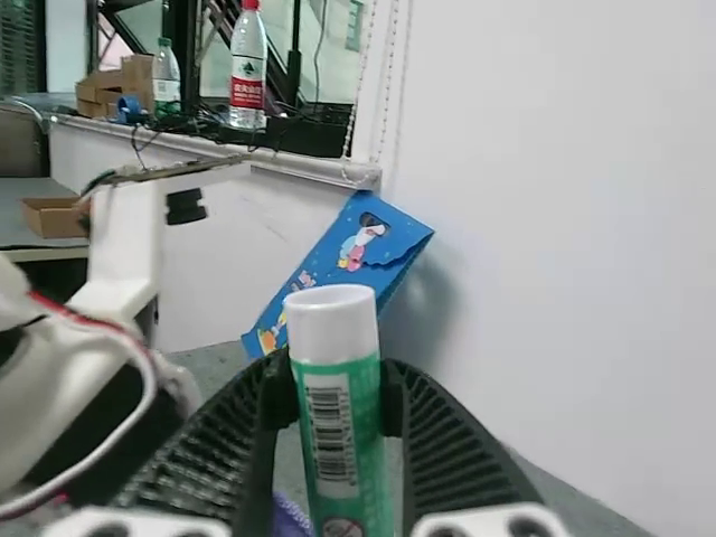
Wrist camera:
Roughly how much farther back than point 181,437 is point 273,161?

68.0 centimetres.

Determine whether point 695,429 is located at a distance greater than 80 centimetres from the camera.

No.

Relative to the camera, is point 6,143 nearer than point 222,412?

No.

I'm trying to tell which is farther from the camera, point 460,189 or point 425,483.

Point 460,189.

